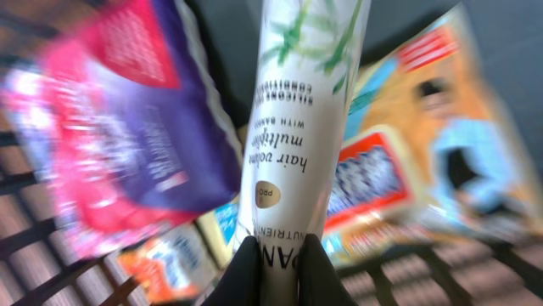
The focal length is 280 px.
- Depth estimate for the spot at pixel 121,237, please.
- 16.4 centimeters
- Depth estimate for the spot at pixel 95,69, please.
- 15.1 centimeters
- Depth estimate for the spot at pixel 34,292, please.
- 16.4 centimeters
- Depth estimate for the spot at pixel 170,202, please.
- 15.5 centimeters
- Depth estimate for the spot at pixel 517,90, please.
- 16.9 centimeters
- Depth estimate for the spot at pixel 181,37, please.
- 15.3 centimeters
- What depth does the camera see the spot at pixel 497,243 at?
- 16.3 centimeters
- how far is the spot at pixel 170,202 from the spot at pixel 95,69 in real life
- 8.4 centimeters
